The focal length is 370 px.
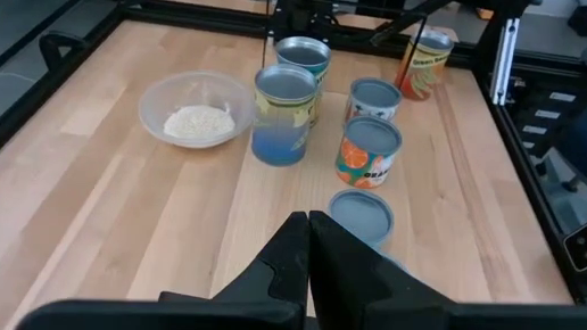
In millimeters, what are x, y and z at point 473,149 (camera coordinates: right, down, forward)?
(276, -24, 583)

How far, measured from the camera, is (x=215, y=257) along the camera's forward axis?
397mm

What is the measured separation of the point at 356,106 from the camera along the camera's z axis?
46.2 cm

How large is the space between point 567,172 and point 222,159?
1.666 metres

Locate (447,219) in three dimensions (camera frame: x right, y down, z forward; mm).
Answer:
(194, 68, 478)

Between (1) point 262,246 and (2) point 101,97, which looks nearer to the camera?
(1) point 262,246

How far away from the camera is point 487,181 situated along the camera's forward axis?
0.538 metres

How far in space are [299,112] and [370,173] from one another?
0.105 metres

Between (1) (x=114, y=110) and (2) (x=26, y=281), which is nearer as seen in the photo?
(2) (x=26, y=281)

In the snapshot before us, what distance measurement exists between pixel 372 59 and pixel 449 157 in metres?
0.272

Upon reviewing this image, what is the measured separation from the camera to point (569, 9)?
3072 millimetres

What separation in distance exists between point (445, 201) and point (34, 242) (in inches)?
19.48

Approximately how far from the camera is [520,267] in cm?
44.3

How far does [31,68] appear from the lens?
1.954 meters

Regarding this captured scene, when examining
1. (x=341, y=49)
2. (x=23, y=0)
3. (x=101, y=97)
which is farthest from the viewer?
(x=23, y=0)

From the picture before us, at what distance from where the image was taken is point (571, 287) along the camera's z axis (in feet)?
1.424

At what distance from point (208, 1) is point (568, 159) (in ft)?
3.916

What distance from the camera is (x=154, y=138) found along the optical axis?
0.510 m

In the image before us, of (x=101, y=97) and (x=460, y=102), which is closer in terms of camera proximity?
(x=101, y=97)

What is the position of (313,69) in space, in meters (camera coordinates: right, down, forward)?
(0.022, -0.109, 0.424)

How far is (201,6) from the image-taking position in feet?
2.550

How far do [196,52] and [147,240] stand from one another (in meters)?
0.406

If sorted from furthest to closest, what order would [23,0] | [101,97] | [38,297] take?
[23,0]
[101,97]
[38,297]
